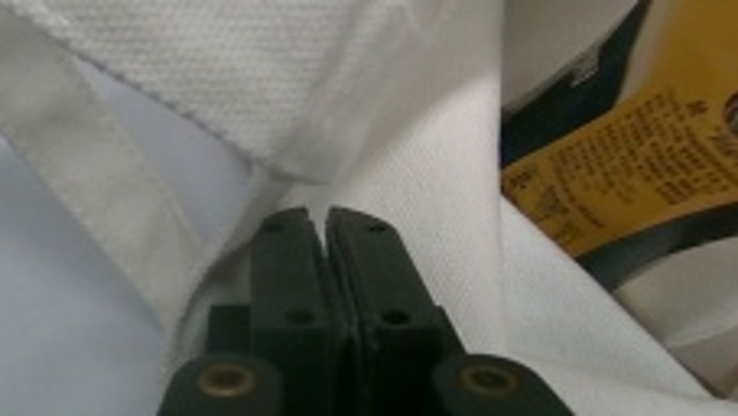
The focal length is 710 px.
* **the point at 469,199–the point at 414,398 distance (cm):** 4
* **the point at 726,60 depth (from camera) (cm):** 12
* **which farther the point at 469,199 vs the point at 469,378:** point at 469,199
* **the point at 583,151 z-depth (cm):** 15
